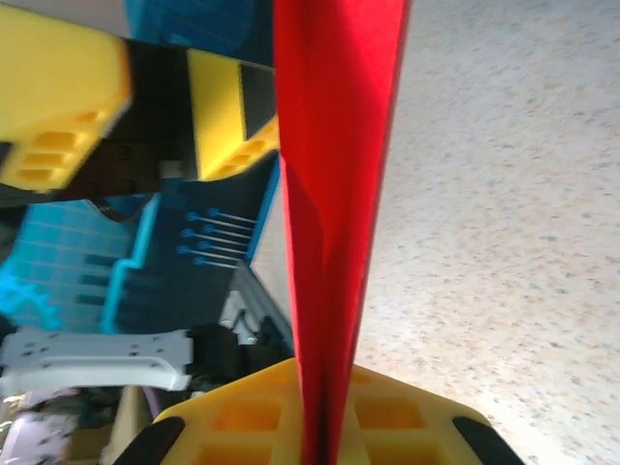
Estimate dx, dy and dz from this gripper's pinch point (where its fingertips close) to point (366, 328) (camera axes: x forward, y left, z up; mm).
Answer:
(335, -61, -70)

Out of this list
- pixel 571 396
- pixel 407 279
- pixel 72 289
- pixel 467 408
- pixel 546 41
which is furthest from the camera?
pixel 72 289

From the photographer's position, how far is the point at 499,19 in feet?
1.15

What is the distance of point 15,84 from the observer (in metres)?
0.09

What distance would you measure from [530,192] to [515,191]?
0.040 feet

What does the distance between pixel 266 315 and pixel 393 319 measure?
309 millimetres

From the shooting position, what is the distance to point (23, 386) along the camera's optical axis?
1.292ft

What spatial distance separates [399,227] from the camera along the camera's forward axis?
0.41 meters

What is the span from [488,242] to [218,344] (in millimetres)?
356

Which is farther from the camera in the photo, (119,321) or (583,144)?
(119,321)

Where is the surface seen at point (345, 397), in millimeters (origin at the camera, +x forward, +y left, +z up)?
(61, -5, -26)

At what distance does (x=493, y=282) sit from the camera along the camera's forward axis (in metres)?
0.30

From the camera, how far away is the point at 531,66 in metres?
0.31

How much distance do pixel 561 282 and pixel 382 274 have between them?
0.622 ft

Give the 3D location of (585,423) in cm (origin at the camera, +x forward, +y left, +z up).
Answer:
(23.3, -17.0, -11.6)

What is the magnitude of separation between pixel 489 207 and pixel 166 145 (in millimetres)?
263

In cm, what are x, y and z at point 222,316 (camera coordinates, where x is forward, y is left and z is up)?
(86.3, 20.3, -18.2)

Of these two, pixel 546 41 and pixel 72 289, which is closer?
pixel 546 41

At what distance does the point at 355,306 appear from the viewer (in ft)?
0.21

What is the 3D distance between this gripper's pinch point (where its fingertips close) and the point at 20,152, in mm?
97

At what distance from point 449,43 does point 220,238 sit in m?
0.57

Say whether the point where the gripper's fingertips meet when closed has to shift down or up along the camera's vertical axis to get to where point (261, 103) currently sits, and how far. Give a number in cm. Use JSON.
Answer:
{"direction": "up", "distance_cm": 8.3}

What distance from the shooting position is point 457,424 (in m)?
0.06

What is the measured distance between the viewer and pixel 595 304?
0.24 metres

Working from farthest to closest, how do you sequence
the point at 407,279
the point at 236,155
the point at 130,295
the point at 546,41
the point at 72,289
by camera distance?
the point at 130,295, the point at 72,289, the point at 407,279, the point at 546,41, the point at 236,155

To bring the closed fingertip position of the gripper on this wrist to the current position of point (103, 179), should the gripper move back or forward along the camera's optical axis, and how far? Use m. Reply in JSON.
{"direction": "forward", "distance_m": 0.067}

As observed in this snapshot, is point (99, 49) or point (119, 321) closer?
point (99, 49)
